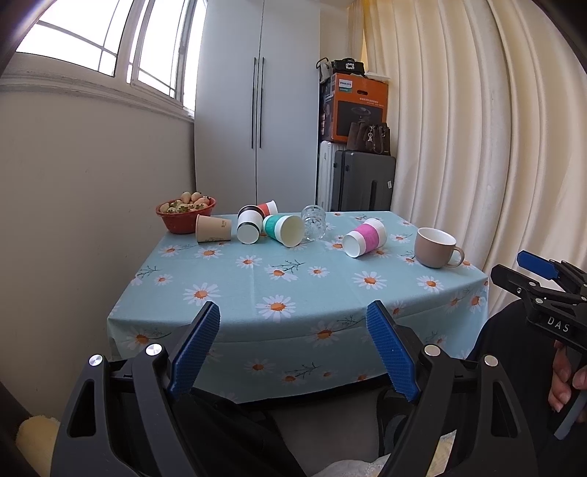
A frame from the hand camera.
If a caption for this image read 'the pink-banded cup at x=364, y=239 is on the left, the tan paper cup at x=212, y=228 is on the right', would the caption contain an error?
yes
If a vertical line is drawn on the image halfway between the beige mug and the tan paper cup at x=212, y=228, is the tan paper cup at x=212, y=228 to its left or right?
left
Should the camera swing left or right to carry the beige mug away from the centre of the view?
left
When the black-banded cup at x=249, y=224 and the pink-banded cup at x=364, y=239 are slid together sideways, which edge of the pink-banded cup at x=364, y=239 makes contact, left or right?
left
